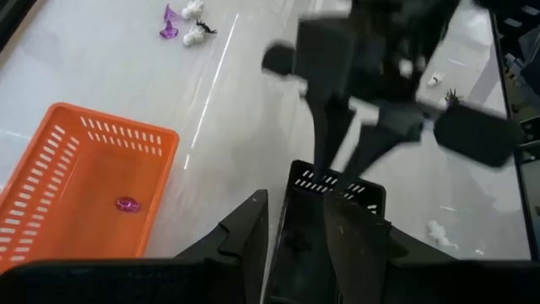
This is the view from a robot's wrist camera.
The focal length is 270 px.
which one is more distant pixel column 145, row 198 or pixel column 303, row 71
pixel column 145, row 198
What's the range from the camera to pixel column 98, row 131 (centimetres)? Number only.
27.1
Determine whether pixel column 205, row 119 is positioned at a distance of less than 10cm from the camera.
Nope
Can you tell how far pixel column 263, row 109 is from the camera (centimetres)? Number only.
36.0
